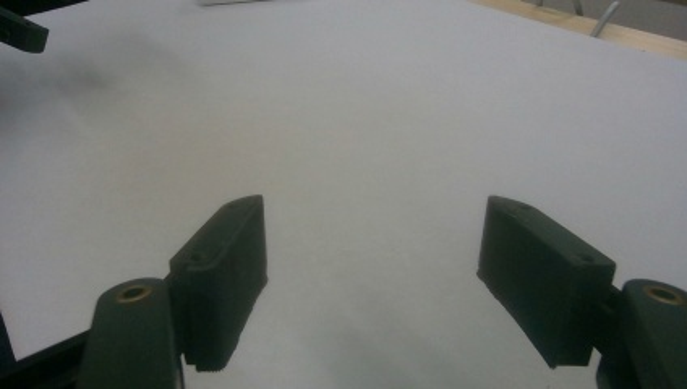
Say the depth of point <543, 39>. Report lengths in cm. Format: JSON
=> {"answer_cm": 34.4}
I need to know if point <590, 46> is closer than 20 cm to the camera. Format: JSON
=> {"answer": false}
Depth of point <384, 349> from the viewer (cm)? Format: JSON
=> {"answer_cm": 16.4}
